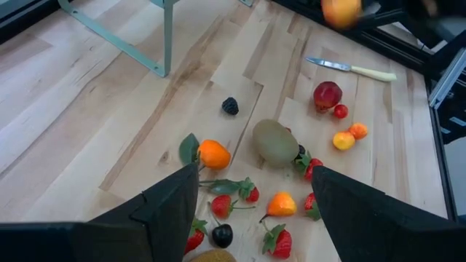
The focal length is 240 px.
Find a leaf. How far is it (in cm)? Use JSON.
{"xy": [190, 143], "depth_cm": 32.2}
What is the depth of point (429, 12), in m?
0.245
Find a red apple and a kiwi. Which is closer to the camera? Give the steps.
Red apple: at (328, 92), depth ≈ 40.2 cm
Kiwi: at (275, 143), depth ≈ 31.8 cm
Comparison: 31.8 < 40.2
Closer: kiwi
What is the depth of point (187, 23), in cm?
44.7
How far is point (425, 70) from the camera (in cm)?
58.1
